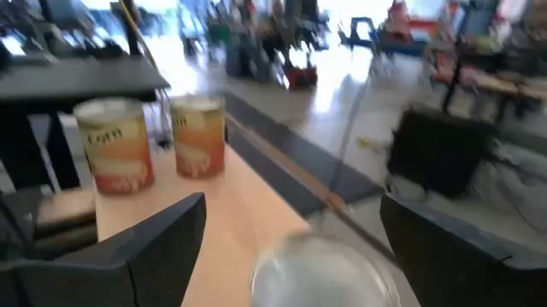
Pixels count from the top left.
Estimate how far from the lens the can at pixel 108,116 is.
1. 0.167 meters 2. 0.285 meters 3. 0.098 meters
2
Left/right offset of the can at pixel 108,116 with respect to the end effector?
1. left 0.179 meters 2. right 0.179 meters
1
